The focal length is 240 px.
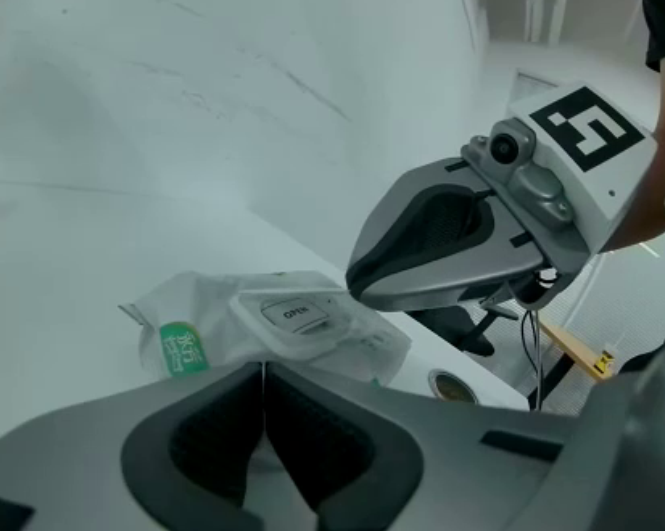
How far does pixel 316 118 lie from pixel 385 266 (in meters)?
0.612

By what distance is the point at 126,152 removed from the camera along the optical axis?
0.276 meters

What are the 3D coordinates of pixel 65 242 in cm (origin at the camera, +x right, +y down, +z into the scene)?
(-25.7, -1.9, 14.7)

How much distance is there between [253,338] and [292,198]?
1.984 ft

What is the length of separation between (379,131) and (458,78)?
1.152 meters

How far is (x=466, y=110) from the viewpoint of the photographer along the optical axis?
188.0cm

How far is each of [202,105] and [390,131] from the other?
2.687ft

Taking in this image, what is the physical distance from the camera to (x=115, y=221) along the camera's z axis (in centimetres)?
22.4

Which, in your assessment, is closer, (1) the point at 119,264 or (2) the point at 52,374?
(2) the point at 52,374

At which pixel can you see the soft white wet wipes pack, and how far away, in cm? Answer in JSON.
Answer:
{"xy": [206, 317], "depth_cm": 11.9}

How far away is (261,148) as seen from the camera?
1.653 ft

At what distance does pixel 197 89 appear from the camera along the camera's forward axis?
1.048 ft

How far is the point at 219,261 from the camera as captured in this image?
0.279 meters

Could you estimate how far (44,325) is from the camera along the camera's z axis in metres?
0.084

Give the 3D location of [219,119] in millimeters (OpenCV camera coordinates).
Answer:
(-205, -285, 386)

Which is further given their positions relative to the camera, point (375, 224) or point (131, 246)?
point (131, 246)

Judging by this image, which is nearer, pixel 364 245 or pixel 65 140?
pixel 364 245

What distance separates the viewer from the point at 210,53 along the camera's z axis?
301 mm
